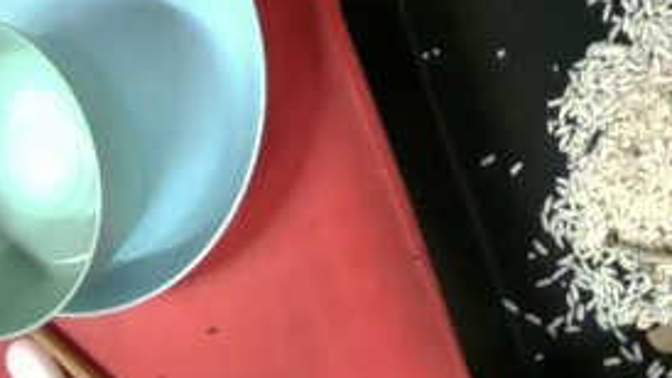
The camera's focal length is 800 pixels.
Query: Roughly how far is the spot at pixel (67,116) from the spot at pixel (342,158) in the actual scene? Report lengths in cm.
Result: 11.7 cm
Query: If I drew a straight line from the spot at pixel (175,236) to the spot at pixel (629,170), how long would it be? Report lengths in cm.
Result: 17.2 cm
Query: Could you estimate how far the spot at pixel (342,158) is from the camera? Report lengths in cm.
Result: 29.6 cm
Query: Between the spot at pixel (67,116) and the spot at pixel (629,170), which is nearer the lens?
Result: the spot at pixel (629,170)
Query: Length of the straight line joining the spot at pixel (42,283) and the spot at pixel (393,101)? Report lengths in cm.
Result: 16.9 cm
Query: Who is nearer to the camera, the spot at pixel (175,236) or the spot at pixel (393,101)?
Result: the spot at pixel (393,101)
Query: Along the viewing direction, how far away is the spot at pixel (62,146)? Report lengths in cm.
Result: 33.1 cm
